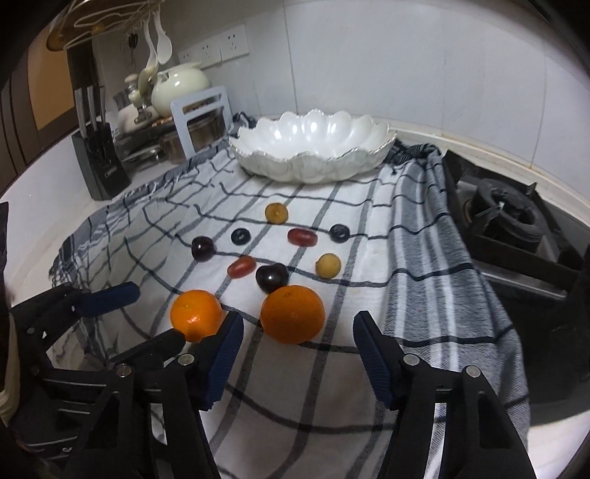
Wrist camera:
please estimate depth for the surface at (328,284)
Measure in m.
0.203 m.
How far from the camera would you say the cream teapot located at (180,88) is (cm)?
37.3 cm.
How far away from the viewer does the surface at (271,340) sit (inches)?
6.7 in.
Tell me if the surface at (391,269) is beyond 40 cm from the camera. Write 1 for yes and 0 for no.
0
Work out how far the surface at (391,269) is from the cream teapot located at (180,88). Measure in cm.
56.9 cm.
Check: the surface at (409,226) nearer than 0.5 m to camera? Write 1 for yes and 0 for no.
1
